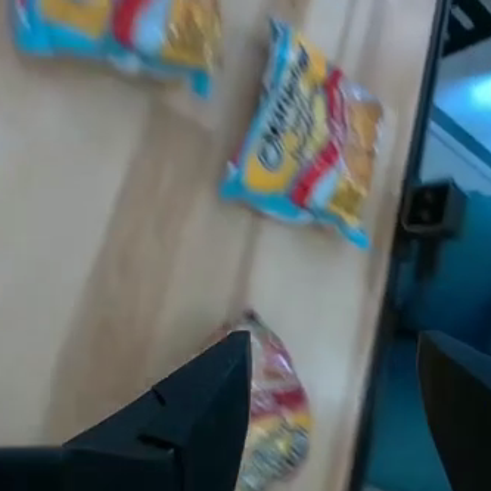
offset from gripper axis to the packet @ <154, 37> = Left: 84 millimeters and up: 86 millimeters.
tool tip to the packet @ <154, 37> along axis = 187 millimeters.
